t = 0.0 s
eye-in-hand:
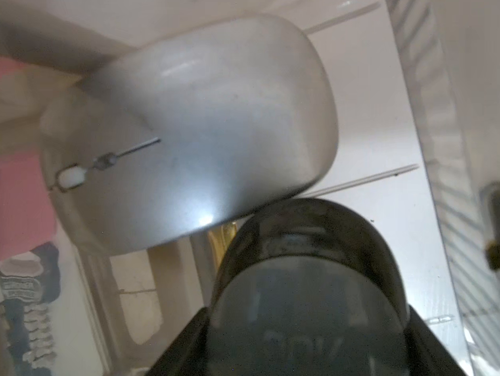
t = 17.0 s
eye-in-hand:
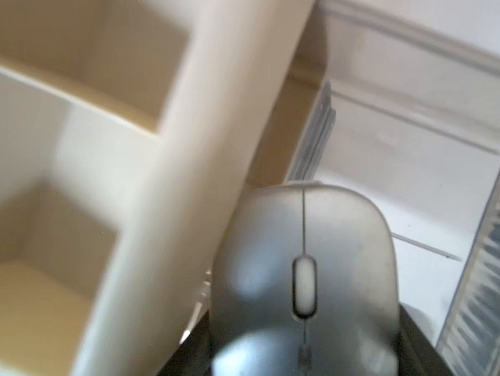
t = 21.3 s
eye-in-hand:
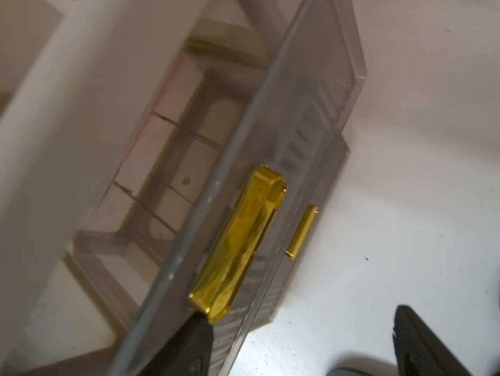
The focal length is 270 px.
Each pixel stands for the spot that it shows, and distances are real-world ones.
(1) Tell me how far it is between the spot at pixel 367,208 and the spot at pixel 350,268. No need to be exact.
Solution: ~63 mm.
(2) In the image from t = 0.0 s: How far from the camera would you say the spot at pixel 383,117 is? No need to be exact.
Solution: ~218 mm.
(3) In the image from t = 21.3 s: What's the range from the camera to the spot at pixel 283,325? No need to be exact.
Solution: ~299 mm.
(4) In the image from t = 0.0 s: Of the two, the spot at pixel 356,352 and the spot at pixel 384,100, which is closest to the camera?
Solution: The spot at pixel 356,352.
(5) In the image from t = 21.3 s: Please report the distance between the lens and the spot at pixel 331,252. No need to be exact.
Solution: ~288 mm.
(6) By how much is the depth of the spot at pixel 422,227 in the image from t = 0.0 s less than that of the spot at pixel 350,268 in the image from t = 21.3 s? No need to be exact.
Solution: 57 mm.
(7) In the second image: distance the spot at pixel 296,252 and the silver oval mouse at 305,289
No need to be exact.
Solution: ~11 mm.
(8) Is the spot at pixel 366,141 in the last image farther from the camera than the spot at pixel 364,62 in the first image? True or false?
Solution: True.
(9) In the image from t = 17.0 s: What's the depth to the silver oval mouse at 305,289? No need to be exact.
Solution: ~81 mm.
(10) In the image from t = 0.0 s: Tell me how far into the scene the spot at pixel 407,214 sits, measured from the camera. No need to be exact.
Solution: ~222 mm.
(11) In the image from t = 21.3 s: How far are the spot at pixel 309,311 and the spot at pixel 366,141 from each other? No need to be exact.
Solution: ~189 mm.
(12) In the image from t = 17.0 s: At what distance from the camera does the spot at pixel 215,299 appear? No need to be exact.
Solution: ~91 mm.
